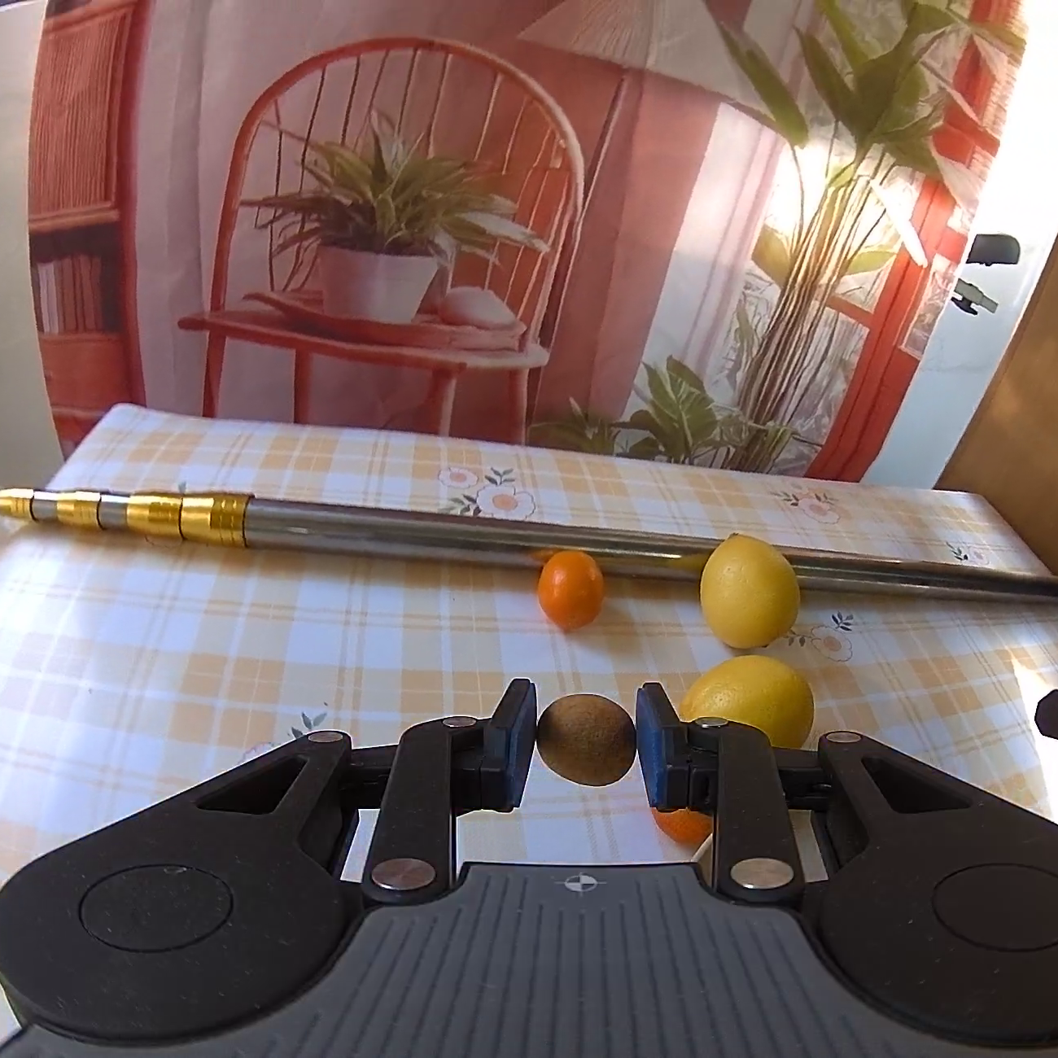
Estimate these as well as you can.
Q1. In the picture, if the kiwi slid a little to the right, would the sideways gap between the kiwi and the lemon widen?
A1. No

Q2. If the photo is rotated 180 degrees, on which side of the kiwi does the lemon appear, left or right?
A2. Left

